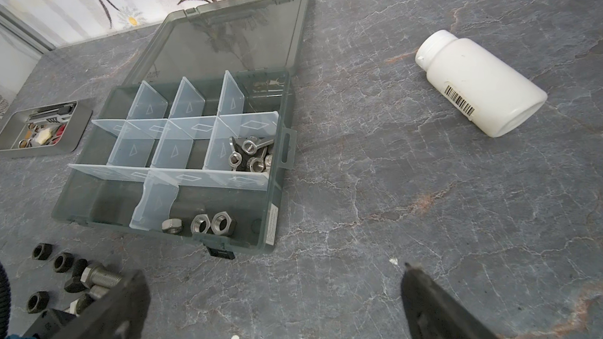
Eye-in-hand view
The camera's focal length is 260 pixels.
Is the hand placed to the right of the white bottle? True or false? False
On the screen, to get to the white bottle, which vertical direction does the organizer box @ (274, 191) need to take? Up
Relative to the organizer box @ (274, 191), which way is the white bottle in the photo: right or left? Right
